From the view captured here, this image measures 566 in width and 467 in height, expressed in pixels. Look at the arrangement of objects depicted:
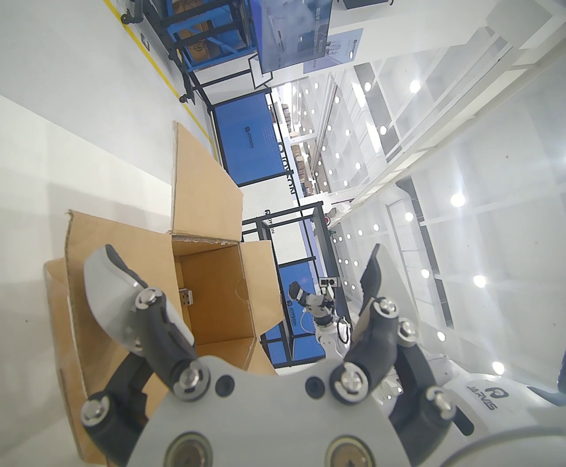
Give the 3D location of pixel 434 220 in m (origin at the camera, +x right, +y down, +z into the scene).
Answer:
(3.414, -0.339, 4.270)

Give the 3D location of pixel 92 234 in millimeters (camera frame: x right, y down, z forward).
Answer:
(-84, -1, 97)

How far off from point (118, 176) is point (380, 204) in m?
5.956

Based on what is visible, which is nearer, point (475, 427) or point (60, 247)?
point (60, 247)

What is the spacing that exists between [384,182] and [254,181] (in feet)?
11.276

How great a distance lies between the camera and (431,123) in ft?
12.013

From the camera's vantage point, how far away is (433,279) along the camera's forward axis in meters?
4.469

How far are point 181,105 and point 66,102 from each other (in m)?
1.661

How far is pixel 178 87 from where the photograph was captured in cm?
233.3

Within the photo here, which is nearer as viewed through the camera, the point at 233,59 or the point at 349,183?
the point at 233,59

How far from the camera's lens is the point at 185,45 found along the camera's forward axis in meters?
2.165

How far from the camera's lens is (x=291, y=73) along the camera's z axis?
9.879ft

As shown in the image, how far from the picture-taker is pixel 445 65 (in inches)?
130.56

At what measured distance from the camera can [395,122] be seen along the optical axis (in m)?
4.349

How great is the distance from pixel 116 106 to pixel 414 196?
17.799 ft

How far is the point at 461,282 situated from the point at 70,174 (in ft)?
18.284

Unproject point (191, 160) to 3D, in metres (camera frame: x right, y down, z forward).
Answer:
(-0.087, -0.085, 0.233)

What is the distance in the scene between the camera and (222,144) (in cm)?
337.2

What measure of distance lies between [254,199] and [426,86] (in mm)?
3841

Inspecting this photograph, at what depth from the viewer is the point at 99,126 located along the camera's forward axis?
1.092 meters

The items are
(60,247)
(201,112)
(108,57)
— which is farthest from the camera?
(201,112)

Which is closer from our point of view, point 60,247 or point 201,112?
point 60,247

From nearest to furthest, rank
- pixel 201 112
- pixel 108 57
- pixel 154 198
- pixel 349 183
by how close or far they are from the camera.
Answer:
pixel 154 198 < pixel 108 57 < pixel 201 112 < pixel 349 183
